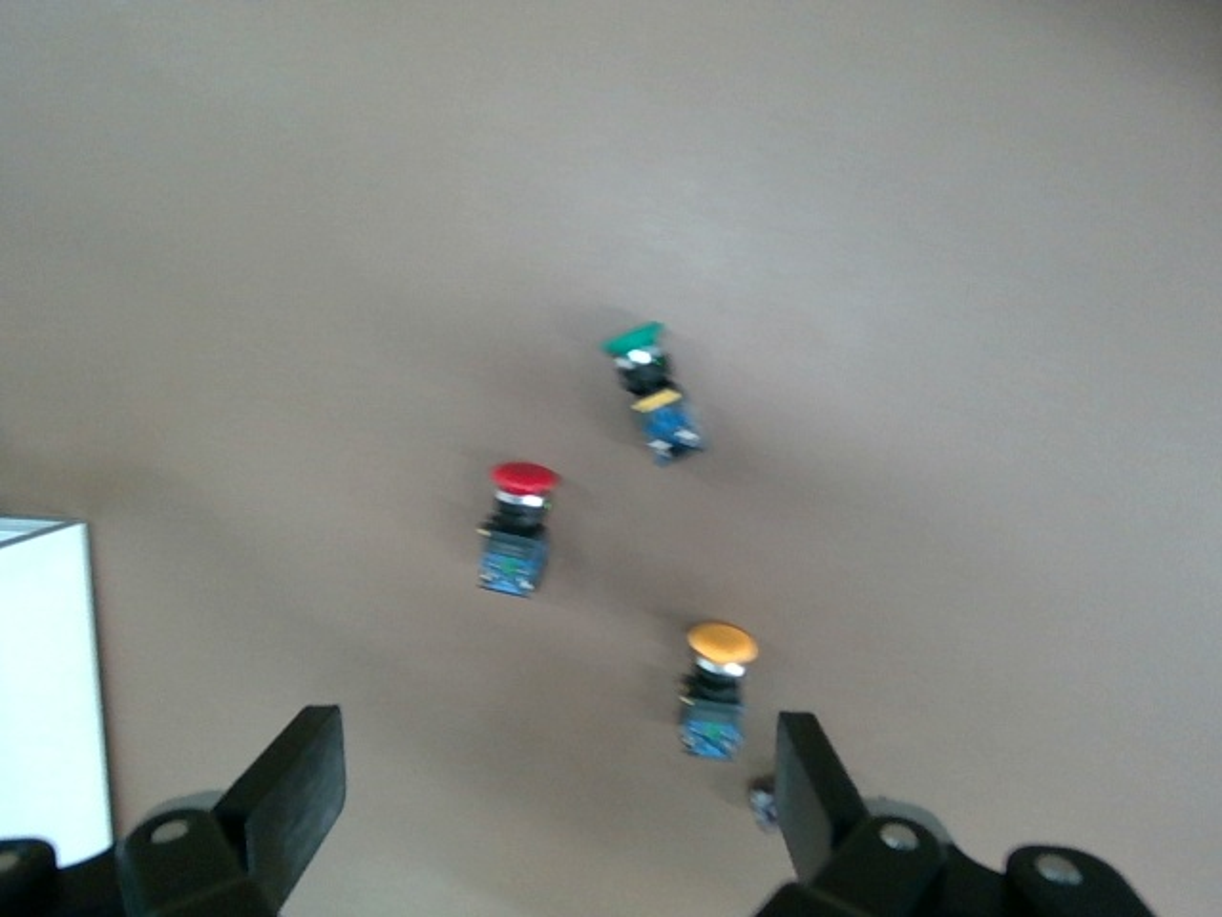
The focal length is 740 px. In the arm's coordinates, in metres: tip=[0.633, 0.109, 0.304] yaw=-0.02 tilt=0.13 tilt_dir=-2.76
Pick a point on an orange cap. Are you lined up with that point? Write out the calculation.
Orange cap: at (720, 646)
Where the gripper would land: (652, 476)
Gap right in the image: about 0.043 m
Gap up in the image: about -0.102 m
Image right, in the arm's axes = (cos(yaw), sin(yaw)) = (cos(-0.02), sin(-0.02)) = (1.000, -0.020)
Image up, in the arm's axes = (-sin(yaw), cos(yaw)) = (0.020, 1.000)
Move = gap right * image right + gap up * image up = 0.043 * (1.000, -0.020) + (-0.102) * (0.020, 1.000) = (0.041, -0.103) m
Goal = tip + move = (0.633, 0.109) + (0.041, -0.103) = (0.674, 0.006) m
Distance to move = sqrt(0.041^2 + (-0.103)^2) = 0.111 m
Lined up (within 0.02 m)? 0.111 >= 0.02, so no
